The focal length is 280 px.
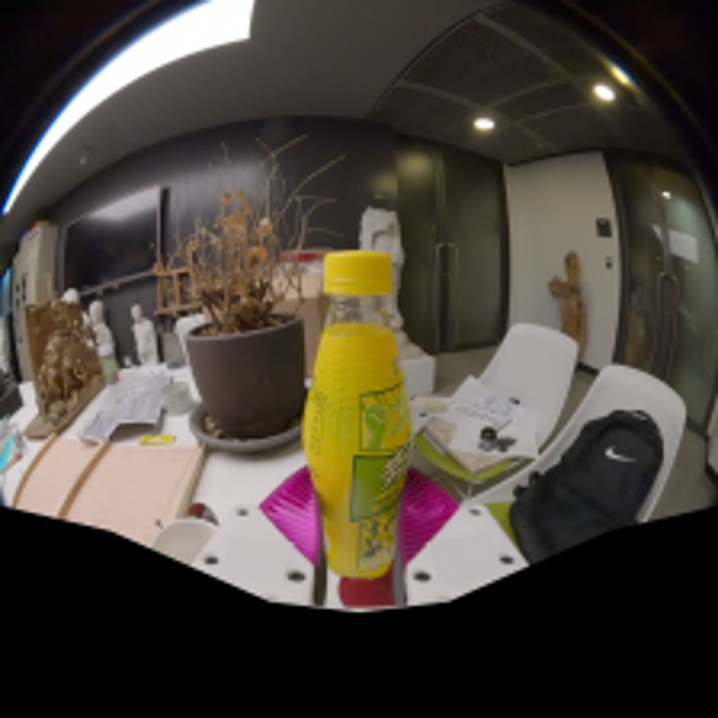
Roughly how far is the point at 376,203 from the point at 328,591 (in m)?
2.868

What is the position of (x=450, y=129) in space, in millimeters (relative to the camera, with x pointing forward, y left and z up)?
(2161, -1001, 2513)

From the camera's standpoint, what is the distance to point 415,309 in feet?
10.268

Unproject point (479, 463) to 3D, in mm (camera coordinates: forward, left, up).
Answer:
(743, -358, -314)

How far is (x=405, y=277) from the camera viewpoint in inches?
117.40

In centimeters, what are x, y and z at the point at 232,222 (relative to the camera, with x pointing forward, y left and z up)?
(48.0, 25.8, 27.5)

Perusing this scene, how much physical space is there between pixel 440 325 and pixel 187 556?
11.062 ft

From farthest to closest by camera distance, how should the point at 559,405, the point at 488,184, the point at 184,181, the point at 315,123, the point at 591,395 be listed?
the point at 488,184 → the point at 315,123 → the point at 184,181 → the point at 559,405 → the point at 591,395

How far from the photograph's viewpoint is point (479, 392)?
113.1 centimetres

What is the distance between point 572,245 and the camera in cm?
233.8

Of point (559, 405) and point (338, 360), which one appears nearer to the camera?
point (338, 360)

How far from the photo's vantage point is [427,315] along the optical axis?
3.198m

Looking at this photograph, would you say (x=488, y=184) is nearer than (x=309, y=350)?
No

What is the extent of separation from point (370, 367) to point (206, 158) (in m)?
2.920

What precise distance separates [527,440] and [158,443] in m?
1.050

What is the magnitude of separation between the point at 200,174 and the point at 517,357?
2852 millimetres

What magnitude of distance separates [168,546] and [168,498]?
183 millimetres

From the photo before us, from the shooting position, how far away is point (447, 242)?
2.984m

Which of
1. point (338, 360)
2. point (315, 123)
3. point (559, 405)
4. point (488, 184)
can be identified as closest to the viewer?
point (338, 360)

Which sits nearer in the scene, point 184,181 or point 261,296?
point 261,296

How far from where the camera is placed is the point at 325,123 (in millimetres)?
2031

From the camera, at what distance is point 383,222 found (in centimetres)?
201.9

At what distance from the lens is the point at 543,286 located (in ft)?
9.639
